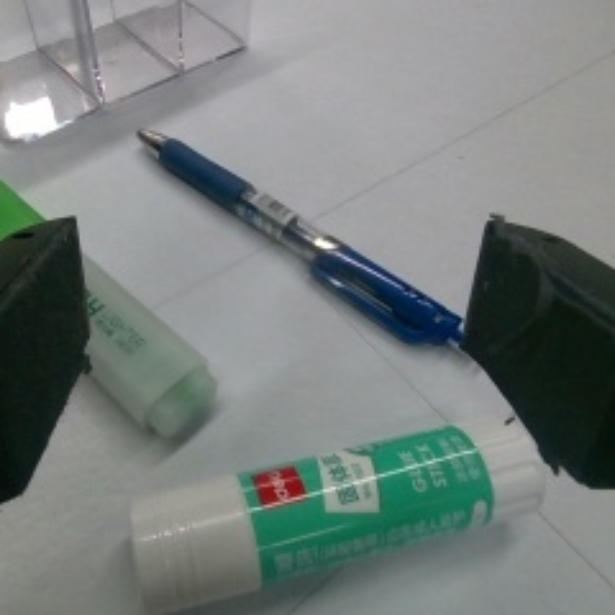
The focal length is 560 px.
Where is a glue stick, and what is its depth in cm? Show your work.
Pixel: (254, 529)
Edge pixels: (323, 454), (349, 558)
Apparent span = √((349 - 323)² + (558 - 454)²) = 107 px
True span ≈ 2.3 cm
Distance from the camera = focal length · true span / apparent span = 560 · 2.3 / 107 = 12.0 cm
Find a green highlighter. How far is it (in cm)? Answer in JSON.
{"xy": [147, 367], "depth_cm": 15.1}
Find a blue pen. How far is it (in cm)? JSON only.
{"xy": [418, 321], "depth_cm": 17.3}
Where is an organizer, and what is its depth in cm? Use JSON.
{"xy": [49, 57], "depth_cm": 20.8}
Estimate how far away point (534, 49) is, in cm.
27.8
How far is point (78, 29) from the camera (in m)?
0.206
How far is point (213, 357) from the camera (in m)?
0.169
